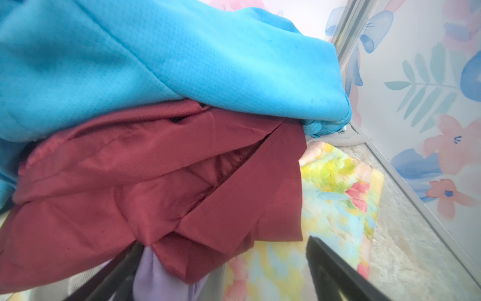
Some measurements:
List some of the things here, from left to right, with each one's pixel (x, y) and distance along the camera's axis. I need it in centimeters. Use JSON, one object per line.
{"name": "blue towel", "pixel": [64, 64], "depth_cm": 5.8}
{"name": "maroon cloth", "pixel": [197, 184], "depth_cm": 9.8}
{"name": "colorful floral cloth", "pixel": [341, 193], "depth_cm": 18.4}

